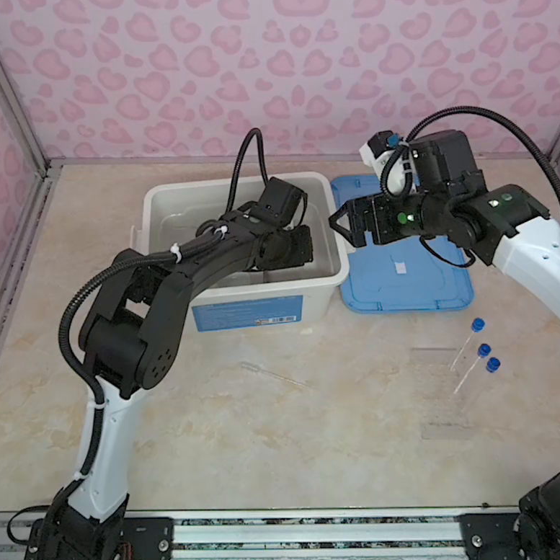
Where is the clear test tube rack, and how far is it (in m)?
(466, 373), 0.832 m
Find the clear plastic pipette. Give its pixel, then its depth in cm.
(246, 365), 92.4 cm
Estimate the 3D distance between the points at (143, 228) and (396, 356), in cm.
48.5
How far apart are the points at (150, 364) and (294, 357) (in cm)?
42.4
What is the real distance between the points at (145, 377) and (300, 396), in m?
0.402
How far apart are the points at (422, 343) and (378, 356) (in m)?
0.087
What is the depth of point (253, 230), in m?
0.741
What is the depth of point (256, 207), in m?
0.822
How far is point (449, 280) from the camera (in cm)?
102.0
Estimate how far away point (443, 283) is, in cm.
101.7
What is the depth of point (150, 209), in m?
0.925
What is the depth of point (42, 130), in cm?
120.2
